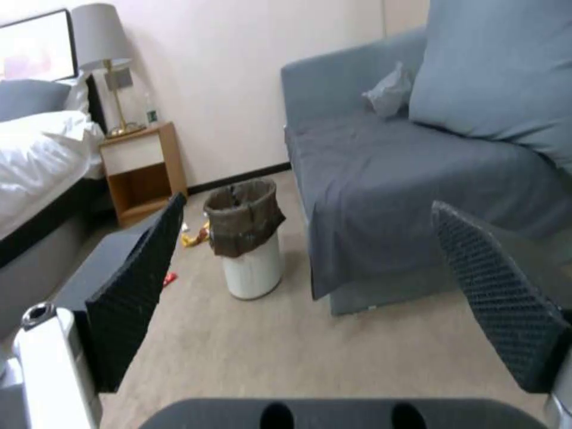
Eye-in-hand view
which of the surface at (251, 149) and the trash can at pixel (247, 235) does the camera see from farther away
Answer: The surface at (251, 149) is the more distant one.
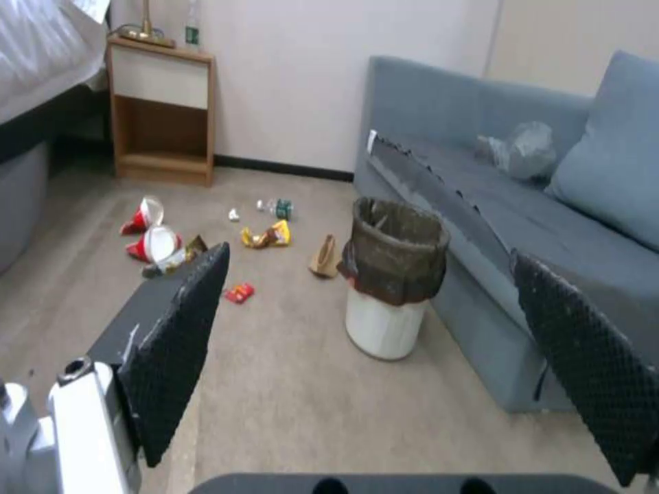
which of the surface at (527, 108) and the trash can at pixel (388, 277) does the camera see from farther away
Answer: The surface at (527, 108) is the more distant one.
